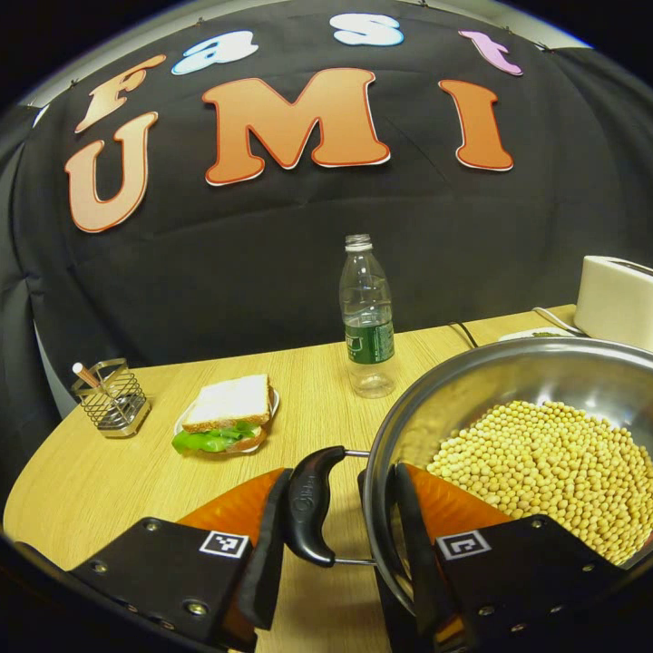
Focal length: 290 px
Would a gripper nudging the pot near column 433, row 409 straight to the image's vertical midline push it left or right?
1. left
2. right
Answer: 1
If the image were rotated a full 360 degrees, which side would the pot near column 433, row 409 be on, right or left?
1. right
2. left
Answer: 1
Once the picture is rotated 180 degrees, which would have the larger top-origin y pixel value, the black handle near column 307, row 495 or the bottle near column 364, row 288?
1. the black handle
2. the bottle
Answer: 2
With equal real widths, which would appear narrower in the image: the black handle or the bottle near column 364, row 288?
1. the black handle
2. the bottle
Answer: 2
After exchanging the positions of the black handle and the bottle near column 364, row 288, would the camera see the bottle near column 364, row 288 as the nearer of the two?
1. no
2. yes
Answer: 2
